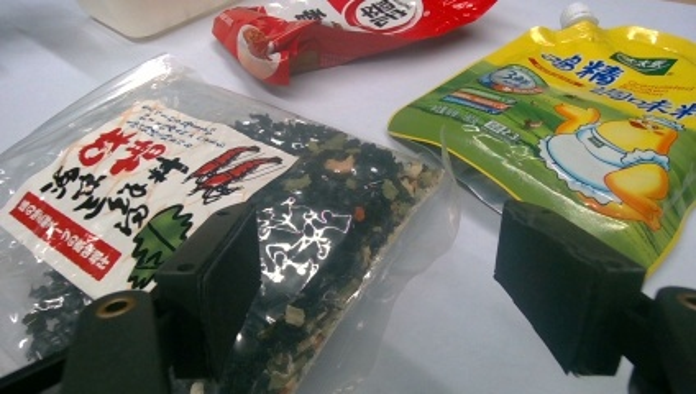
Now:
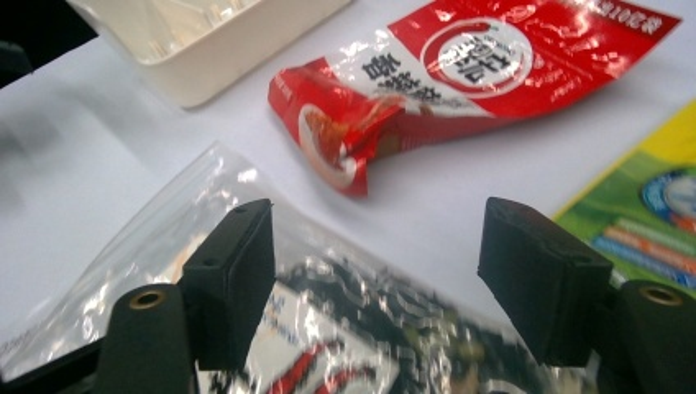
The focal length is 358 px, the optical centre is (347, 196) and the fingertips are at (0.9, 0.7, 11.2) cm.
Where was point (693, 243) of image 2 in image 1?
[501, 95]
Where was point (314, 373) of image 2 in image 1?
[236, 161]
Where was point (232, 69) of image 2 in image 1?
[180, 11]
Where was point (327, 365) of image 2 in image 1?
[246, 157]
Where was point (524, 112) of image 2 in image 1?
[412, 38]
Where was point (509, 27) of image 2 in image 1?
out of view
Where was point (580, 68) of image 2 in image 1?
[450, 14]
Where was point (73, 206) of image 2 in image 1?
[10, 103]
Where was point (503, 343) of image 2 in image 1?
[375, 148]
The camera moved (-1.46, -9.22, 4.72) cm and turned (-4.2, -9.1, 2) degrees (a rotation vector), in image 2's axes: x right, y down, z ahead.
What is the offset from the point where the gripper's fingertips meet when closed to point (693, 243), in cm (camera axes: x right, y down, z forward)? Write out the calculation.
In image 1: (501, 95)
Lens distortion: small
Corrected for the turn = (501, 95) rotated by (4.2, 9.1, -2) degrees = (575, 49)
Shift in y = 49 - 243 = -194 px
Pixels from centre = 49 - 196 = -147 px
Depth = (focal length × move down - pixels from centre × move ahead) / shift = (358 × (-9.22) - (-147) × 4.72) / (-194) = (-3300.76 - (-693.84)) / (-194) = -2606.92 / (-194) = 13.4 cm
Right of the camera ≈ 13.1 cm
Down from the camera ≈ 1.8 cm
Offset = (right, down, depth) - fingertips = (13.1, 1.8, 13.4) - (0.9, 0.7, 11.2) = (12.2, 1.1, 2.2) cm
Would the fingertips close on that exact spot? no
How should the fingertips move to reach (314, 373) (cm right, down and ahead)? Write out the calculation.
In image 1: (236, 161)
Lens distortion: small
Corrected for the turn = (236, 161) rotated by (4.2, 9.1, -2) degrees = (294, 139)
Shift in y = 139 - 373 = -234 px
Pixels from centre = 139 - 196 = -57 px
Depth = (focal length × move down - pixels from centre × move ahead) / shift = (358 × (-9.22) - (-57) × 4.72) / (-234) = (-3300.76 - (-269.04)) / (-234) = -3031.72 / (-234) = 13.0 cm
Right of the camera = (x - centre x) × depth / focal length = (314 - 347) × 13.0 / 358 = -1.2 cm
Down from the camera = (y - centre y) × depth / focal length = (373 - 196) × 13.0 / 358 = 6.4 cm
Offset = (right, down, depth) - fingertips = (-1.2, 6.4, 13.0) - (0.9, 0.7, 11.2) = (-2.1, 5.7, 1.8) cm
Would the fingertips close on that exact spot? no
